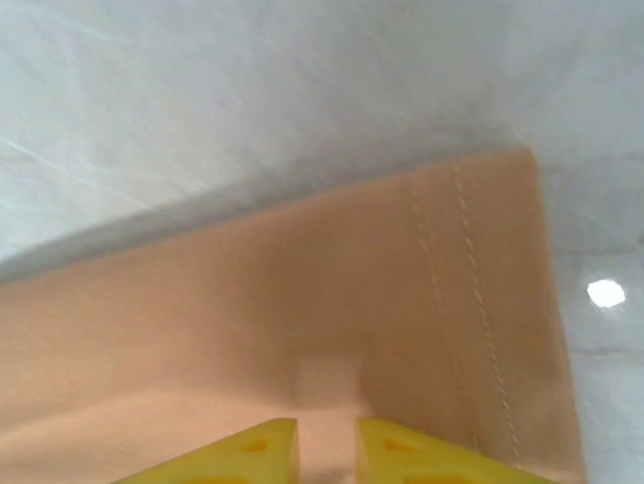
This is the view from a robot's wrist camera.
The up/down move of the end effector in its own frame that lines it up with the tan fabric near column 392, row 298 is 3 cm up.
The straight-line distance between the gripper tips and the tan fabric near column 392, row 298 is 3 cm.
